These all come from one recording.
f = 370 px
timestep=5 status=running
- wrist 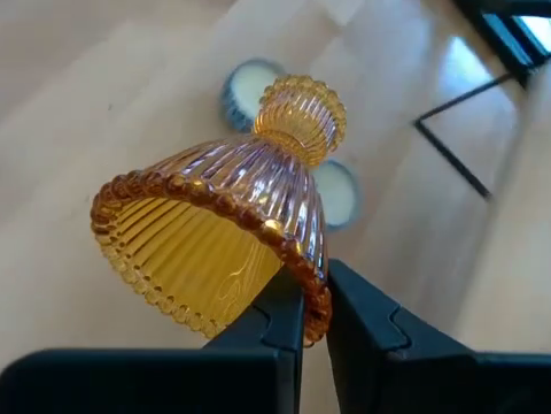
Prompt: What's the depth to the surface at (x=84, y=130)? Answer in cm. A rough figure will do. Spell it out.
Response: twenty-seven centimetres

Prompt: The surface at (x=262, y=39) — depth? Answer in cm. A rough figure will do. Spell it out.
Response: thirty-six centimetres

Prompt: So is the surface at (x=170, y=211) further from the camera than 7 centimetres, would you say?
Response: yep

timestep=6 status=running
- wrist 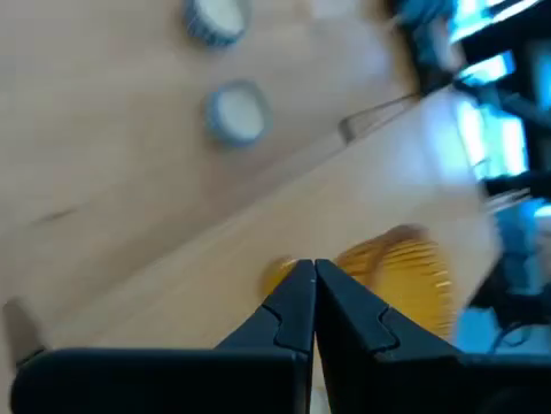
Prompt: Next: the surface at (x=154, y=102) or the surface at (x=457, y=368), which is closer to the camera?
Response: the surface at (x=457, y=368)

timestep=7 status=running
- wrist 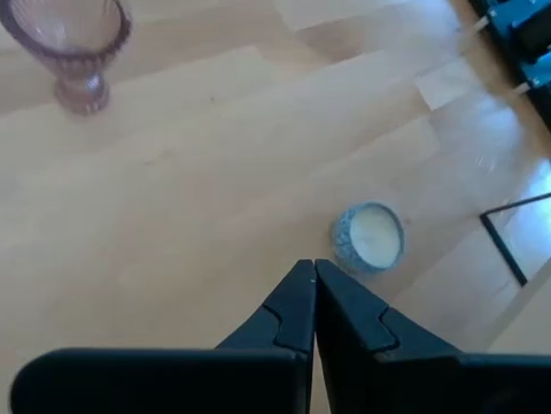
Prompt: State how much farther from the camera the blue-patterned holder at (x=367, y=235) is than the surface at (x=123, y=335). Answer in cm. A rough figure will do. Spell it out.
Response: six centimetres

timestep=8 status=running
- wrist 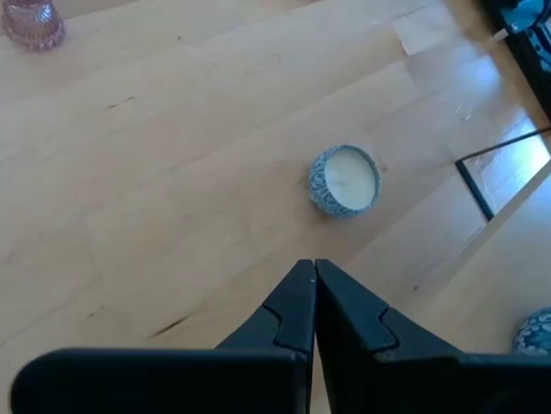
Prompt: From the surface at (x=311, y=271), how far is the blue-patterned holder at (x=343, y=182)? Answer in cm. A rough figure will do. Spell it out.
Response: twenty-three centimetres

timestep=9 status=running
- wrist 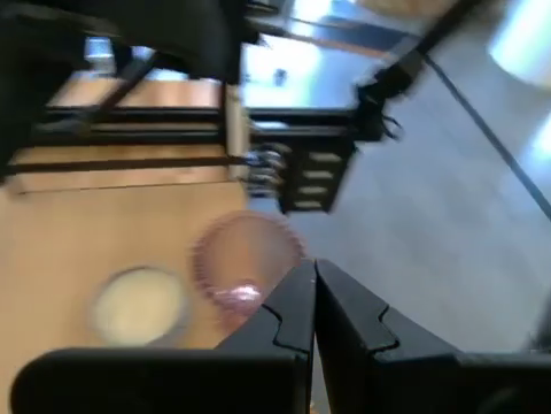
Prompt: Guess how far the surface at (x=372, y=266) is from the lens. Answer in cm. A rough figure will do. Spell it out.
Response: one hundred forty-four centimetres

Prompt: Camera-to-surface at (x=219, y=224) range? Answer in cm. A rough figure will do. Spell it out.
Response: twenty-three centimetres

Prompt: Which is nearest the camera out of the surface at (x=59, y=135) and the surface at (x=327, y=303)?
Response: the surface at (x=327, y=303)

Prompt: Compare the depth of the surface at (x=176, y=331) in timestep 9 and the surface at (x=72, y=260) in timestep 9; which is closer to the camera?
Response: the surface at (x=176, y=331) in timestep 9

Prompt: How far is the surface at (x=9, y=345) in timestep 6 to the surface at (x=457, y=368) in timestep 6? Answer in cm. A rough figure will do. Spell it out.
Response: thirty-two centimetres

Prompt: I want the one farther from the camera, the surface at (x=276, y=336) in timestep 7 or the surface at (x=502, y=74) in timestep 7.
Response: the surface at (x=502, y=74) in timestep 7

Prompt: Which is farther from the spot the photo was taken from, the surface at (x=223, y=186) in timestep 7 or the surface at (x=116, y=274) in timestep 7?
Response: the surface at (x=223, y=186) in timestep 7

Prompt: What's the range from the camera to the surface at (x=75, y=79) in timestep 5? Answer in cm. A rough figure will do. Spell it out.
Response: twenty-eight centimetres

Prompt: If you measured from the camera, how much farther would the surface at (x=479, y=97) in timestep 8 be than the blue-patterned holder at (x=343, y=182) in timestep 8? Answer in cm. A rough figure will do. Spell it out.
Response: fourteen centimetres

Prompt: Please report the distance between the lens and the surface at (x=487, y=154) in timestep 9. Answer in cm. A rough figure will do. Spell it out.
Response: two hundred five centimetres

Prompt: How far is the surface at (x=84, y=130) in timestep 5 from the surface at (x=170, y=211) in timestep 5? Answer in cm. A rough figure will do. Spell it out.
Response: twenty centimetres

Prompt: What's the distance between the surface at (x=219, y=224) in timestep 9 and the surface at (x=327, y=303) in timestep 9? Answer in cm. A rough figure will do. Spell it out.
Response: sixteen centimetres

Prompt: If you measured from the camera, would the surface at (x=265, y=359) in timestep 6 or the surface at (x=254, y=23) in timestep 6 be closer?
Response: the surface at (x=265, y=359) in timestep 6

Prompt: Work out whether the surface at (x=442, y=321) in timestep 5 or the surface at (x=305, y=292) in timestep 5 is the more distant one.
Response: the surface at (x=442, y=321) in timestep 5

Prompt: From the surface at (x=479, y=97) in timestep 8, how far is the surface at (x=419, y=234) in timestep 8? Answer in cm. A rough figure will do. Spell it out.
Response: twenty-two centimetres

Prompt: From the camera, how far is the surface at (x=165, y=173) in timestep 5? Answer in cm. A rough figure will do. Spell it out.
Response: nine centimetres

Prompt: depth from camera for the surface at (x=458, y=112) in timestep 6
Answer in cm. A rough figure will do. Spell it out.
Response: thirty-nine centimetres

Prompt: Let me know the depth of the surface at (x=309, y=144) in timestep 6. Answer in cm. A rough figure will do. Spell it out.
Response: forty-five centimetres

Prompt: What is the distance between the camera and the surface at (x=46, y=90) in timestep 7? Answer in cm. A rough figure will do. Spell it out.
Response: twenty-nine centimetres

